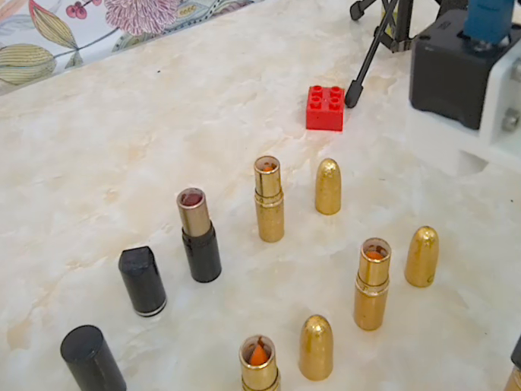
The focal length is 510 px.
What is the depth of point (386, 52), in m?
0.535
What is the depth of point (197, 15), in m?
0.619
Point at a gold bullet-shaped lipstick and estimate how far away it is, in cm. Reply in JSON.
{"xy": [257, 352], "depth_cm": 23.8}
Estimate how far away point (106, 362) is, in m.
0.256
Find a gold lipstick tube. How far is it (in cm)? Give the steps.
Position in the image: (267, 165)
Opposite edges: (268, 155), (270, 242)
Size in pixels = √((270 − 268)² + (242 − 155)²) = 87 px
True size ≈ 5.9 cm
Depth = focal length × true size / size in pixels = 510 × 5.9 / 87 = 34.6 cm
